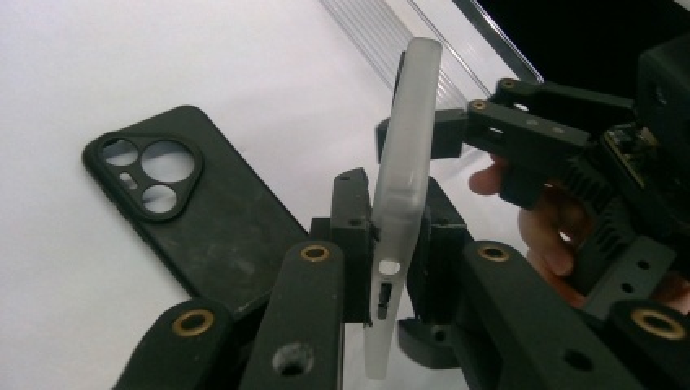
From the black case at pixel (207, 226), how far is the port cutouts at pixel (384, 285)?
Between the black case at pixel (207, 226) and the port cutouts at pixel (384, 285), the distance is 5.7 in.
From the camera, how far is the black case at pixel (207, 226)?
The range from the camera to the black case at pixel (207, 226) is 8.0 in.
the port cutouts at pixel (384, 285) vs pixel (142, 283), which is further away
Measured from the camera, the farther of the port cutouts at pixel (384, 285) and pixel (142, 283) is pixel (142, 283).
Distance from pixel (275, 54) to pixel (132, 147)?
Pixel (132, 147) and pixel (275, 54) are 5.8 in apart.
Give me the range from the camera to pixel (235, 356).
As far as I can tell, pixel (235, 356) is 2.3 in from the camera.
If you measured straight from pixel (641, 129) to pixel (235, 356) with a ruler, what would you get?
Going straight from pixel (641, 129) to pixel (235, 356) covers 6.9 in.
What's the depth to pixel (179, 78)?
Relative to the camera, pixel (179, 78) sits at a depth of 9.9 in.
